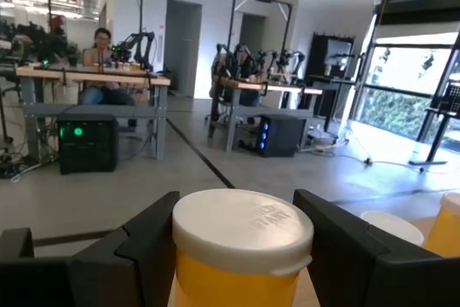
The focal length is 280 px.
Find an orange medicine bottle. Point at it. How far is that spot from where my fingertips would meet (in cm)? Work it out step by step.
Where the fingertips would meet: at (235, 204), depth ≈ 11.0 cm
Orange medicine bottle: at (241, 256), depth ≈ 6.7 cm
Forward = object depth - fingertip depth = 6.7 - 11.0 = -4.3 cm
Right of the fingertips ≈ -0.2 cm
Down from the fingertips ≈ 0.5 cm
Distance = sqrt(forward^2 + right^2 + down^2) = sqrt((-4.3)^2 + (-0.2)^2 + 0.5^2) = 4.3 cm
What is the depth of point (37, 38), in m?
2.606
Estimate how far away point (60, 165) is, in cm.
239.2
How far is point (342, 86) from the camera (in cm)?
391.3
